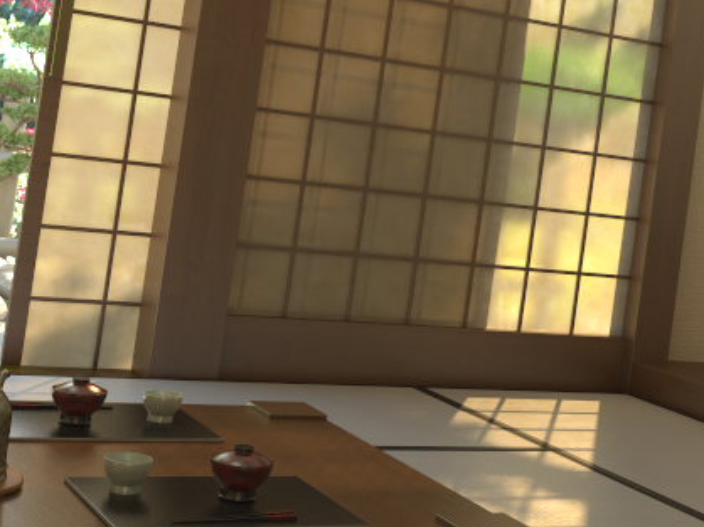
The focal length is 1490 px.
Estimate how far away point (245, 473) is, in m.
2.36
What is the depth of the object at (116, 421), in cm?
282.5
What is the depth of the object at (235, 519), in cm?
226.0
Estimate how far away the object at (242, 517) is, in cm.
227.3
